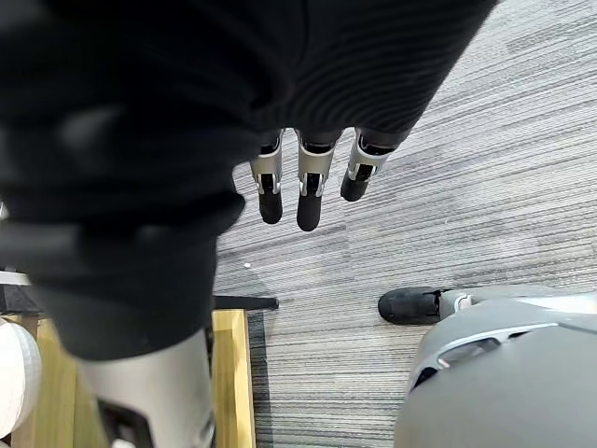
pixel column 197, row 400 distance from viewpoint (centimetres): 6.4
pixel column 269, row 117 depth (centimetres): 6.6
closer one (pixel column 465, row 329, pixel column 567, row 309): pixel column 465, row 329
pixel column 88, row 405 depth (from camera) (centimetres): 28.8
pixel column 269, row 117 → pixel column 465, row 329 length (centimetres): 15.7
3D distance between pixel column 197, row 400 and pixel column 537, row 156 (centimetres): 65.5
